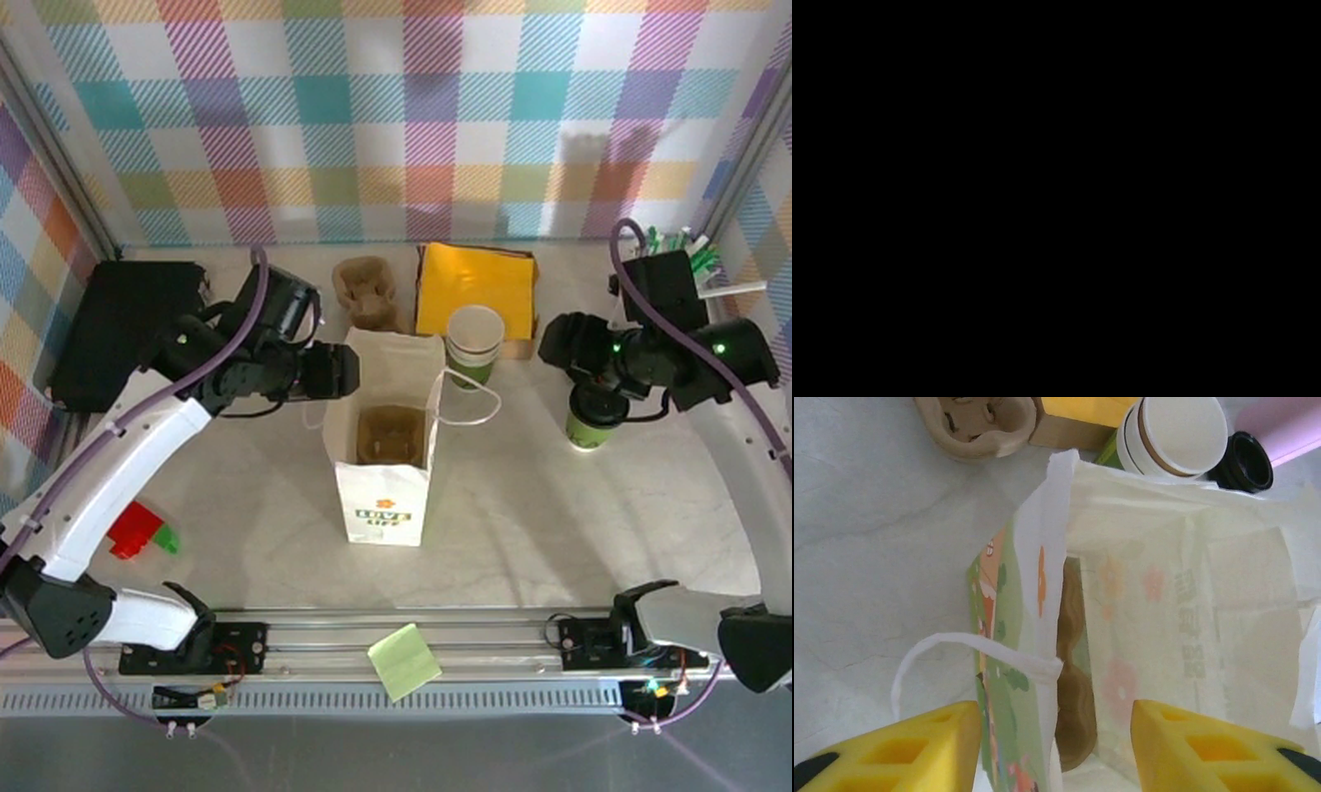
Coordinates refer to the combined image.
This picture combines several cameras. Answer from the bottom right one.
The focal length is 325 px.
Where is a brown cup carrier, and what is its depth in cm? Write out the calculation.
Pixel: (1075, 714)
Edges: (1075, 570), (1075, 765)
Apparent size = 765 − 570 = 195 px
Real size ≈ 19.4 cm
Depth = focal length × real size ÷ apparent size = 325 × 19.4 ÷ 195 = 32.3 cm
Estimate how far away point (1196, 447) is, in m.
0.275
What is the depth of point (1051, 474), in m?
0.106
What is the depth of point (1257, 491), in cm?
43.4
